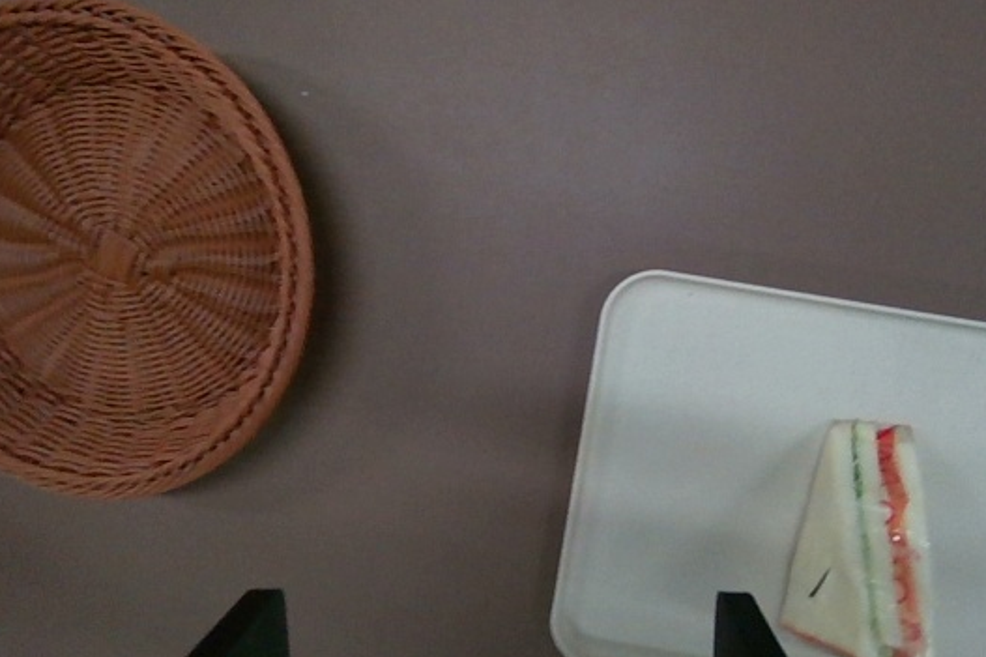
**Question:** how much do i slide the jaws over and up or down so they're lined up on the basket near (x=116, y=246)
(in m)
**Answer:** 0.271 left, 0.079 up

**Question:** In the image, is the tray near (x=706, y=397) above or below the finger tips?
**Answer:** Above

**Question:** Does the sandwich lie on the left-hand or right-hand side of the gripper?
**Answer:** right

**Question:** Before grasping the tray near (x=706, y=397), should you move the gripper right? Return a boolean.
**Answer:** True

